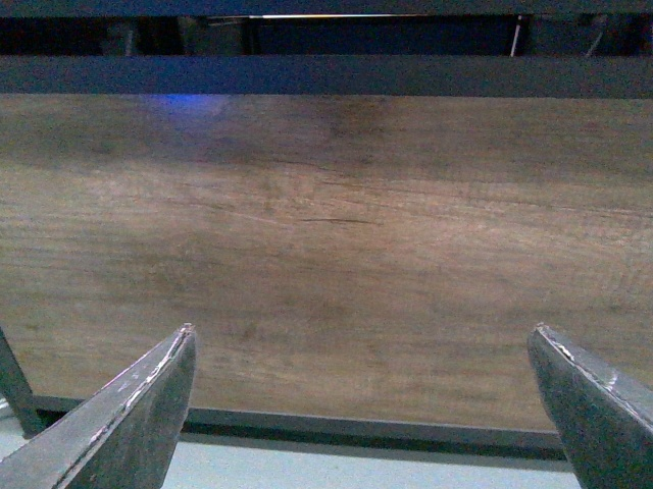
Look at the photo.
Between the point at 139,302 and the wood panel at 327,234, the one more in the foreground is the wood panel at 327,234.
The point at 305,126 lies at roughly 37 centimeters from the camera.
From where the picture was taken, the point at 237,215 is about 43 centimeters away.
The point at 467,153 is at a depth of 37 centimeters.
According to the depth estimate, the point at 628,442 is 7 centimeters from the camera.
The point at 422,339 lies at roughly 49 centimeters from the camera.
